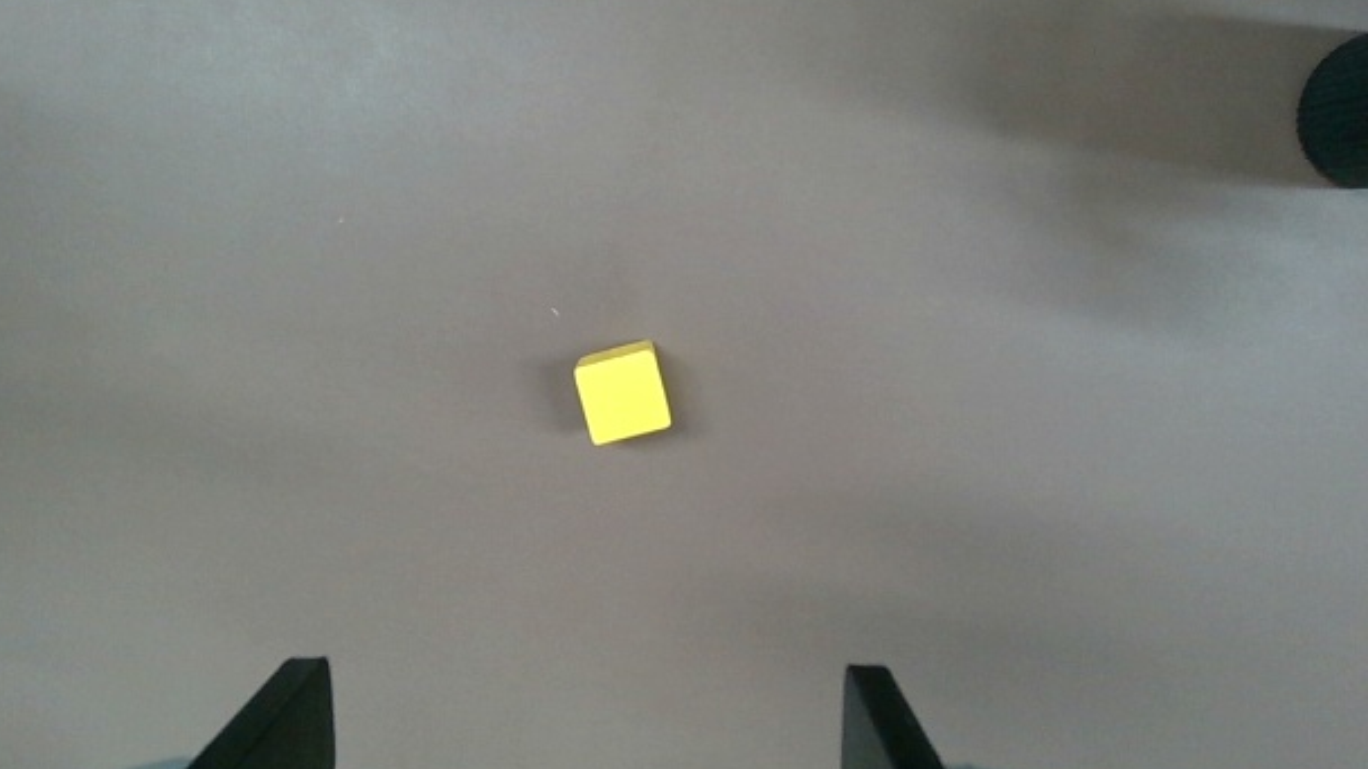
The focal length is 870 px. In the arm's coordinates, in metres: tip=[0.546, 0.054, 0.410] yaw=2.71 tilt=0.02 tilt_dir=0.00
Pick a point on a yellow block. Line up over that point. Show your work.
Yellow block: pixel (622, 396)
Where the gripper would land: (642, 392)
Gap right in the picture: about -0.012 m
Gap up in the picture: about -0.002 m
Picture right, in the arm's axes = (cos(yaw), sin(yaw)) = (cos(2.71), sin(2.71)) = (-0.908, 0.418)
Picture up, in the arm's axes = (-sin(yaw), cos(yaw)) = (-0.418, -0.908)
Move = gap right * picture right + gap up * picture up = -0.012 * (-0.908, 0.418) + (-0.002) * (-0.418, -0.908) = (0.012, -0.003) m
Target = tip + move = (0.546, 0.054) + (0.012, -0.003) = (0.558, 0.051) m
Length of the move = sqrt(0.012^2 + (-0.003)^2) = 0.012 m
Lined up before moving (within 0.02 m)? 0.012 < 0.02, so yes
